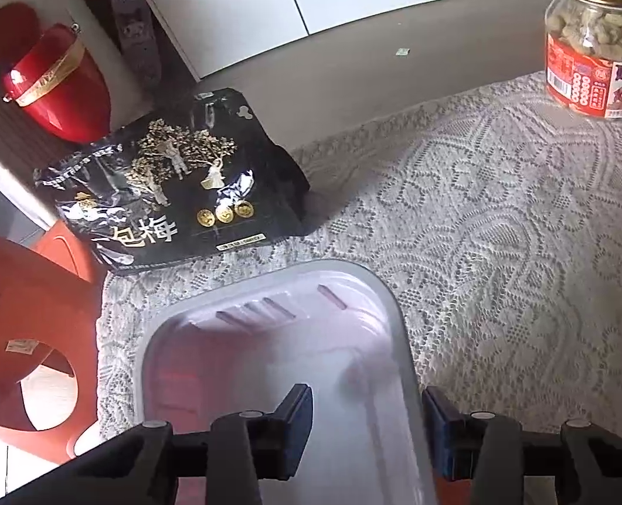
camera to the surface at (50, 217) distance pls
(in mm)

The range from the camera to the surface at (50, 217) is 1272 mm.

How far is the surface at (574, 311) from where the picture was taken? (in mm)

From the viewpoint of this photo, the surface at (574, 311) is 278 mm away.

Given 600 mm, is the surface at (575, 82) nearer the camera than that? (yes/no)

yes

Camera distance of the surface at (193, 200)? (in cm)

The surface at (193, 200) appears at a camera distance of 37.0 cm.

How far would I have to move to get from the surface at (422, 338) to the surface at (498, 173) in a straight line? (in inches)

As the crow flies, the surface at (422, 338) to the surface at (498, 173) is 6.8 in.

